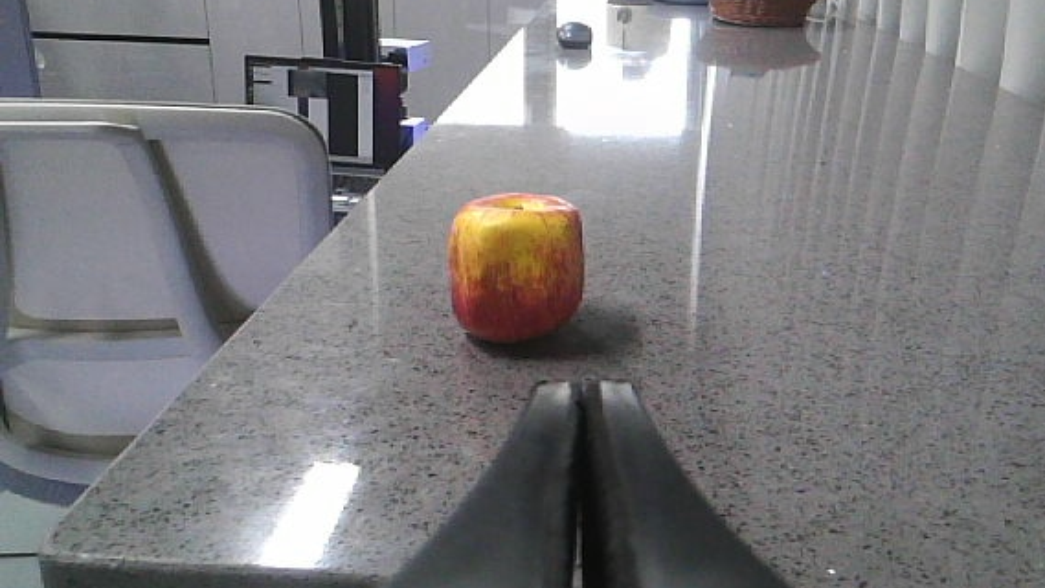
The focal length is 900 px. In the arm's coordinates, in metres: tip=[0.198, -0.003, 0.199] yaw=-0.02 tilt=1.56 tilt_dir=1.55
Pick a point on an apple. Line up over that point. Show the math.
Apple: at (518, 269)
Where the gripper would land: below the image
Gap right in the image ≈ -0.028 m
Gap up in the image ≈ 0.281 m
Image right, in the arm's axes = (cos(yaw), sin(yaw)) = (cos(-0.02), sin(-0.02)) = (1.000, -0.020)
Image up, in the arm's axes = (-sin(yaw), cos(yaw)) = (0.020, 1.000)
Move = gap right · image right + gap up · image up = -0.028 · (1.000, -0.020) + 0.281 · (0.020, 1.000) = (-0.022, 0.282) m
Target = tip + move = (0.198, -0.003) + (-0.022, 0.282) = (0.176, 0.279) m
Length of the move = √((-0.022)² + 0.282²) = 0.283 m
Lined up already (within 0.02 m)? 0.283 ≥ 0.02, so no
